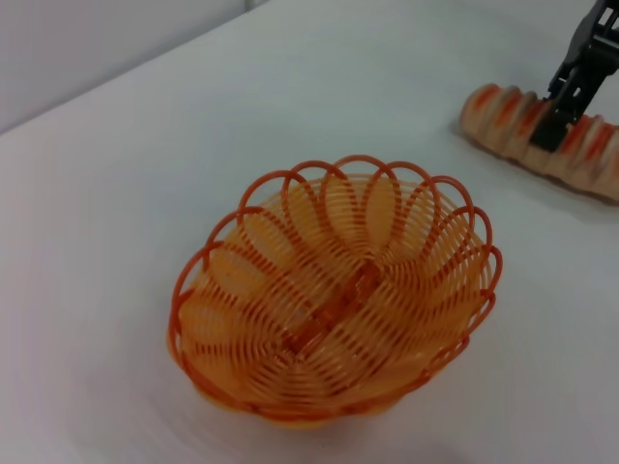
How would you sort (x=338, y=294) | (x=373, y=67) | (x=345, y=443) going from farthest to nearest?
1. (x=373, y=67)
2. (x=338, y=294)
3. (x=345, y=443)

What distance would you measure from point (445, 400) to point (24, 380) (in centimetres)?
20.4

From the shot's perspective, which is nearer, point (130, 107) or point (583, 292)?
point (583, 292)

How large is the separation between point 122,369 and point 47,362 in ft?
0.12

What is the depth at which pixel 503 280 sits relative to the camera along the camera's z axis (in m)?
0.35

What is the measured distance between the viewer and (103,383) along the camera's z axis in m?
0.29

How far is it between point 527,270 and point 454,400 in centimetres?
10.7

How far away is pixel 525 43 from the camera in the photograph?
558mm

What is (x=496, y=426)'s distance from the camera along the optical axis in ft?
0.93

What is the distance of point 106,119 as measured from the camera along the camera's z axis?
0.43 metres

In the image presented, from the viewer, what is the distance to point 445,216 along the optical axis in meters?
0.32

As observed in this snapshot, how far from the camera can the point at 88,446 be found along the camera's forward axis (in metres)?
0.27

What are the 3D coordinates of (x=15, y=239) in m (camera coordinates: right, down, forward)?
(-0.167, 0.003, 0.346)

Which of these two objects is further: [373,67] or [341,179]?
[373,67]

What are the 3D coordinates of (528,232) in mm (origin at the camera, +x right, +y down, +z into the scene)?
(144, -1, 379)

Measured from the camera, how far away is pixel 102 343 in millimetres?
301

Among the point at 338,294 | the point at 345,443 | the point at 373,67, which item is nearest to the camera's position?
the point at 345,443

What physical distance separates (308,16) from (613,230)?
33.7 centimetres

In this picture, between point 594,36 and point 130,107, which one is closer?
point 594,36

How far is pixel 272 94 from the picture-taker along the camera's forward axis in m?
0.47

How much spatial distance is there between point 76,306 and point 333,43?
0.34m

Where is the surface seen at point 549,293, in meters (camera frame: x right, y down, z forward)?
(0.143, 0.034, 0.345)

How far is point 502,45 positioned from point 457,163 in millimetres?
194
